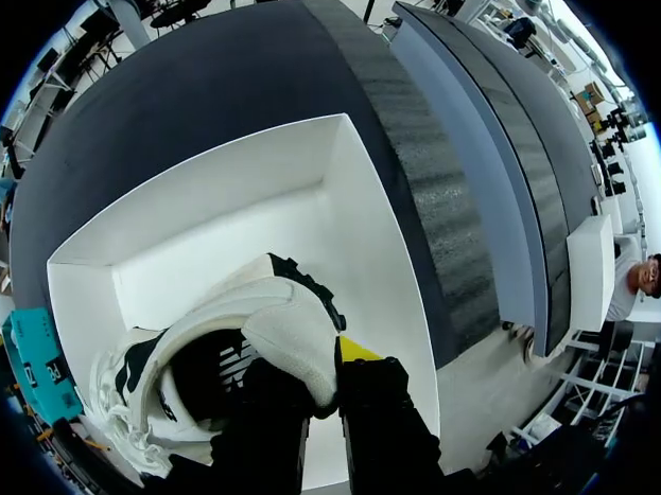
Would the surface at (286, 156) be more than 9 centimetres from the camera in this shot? Yes
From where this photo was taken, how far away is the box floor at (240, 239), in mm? Around 263 millimetres
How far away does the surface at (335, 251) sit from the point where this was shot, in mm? Around 276 millimetres
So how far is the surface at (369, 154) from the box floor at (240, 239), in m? Around 0.211 metres
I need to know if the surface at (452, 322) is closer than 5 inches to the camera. No
